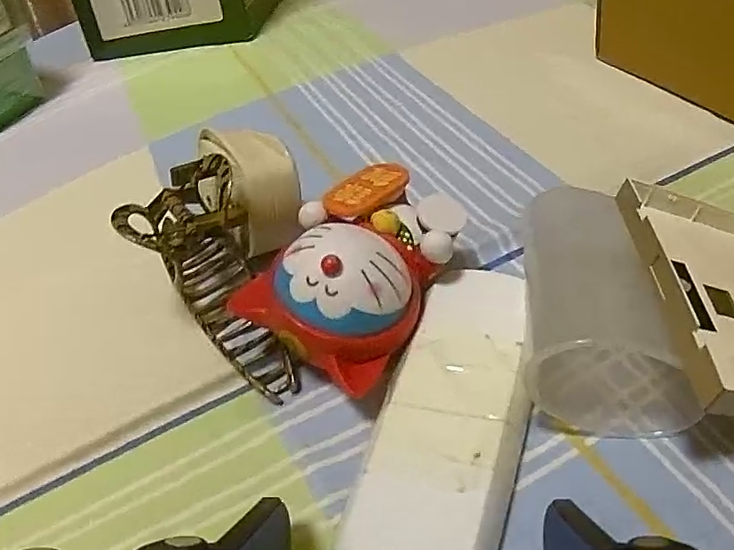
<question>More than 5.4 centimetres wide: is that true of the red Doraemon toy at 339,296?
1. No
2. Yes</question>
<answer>1.</answer>
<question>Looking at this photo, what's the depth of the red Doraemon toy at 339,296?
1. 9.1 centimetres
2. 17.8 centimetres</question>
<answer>2.</answer>
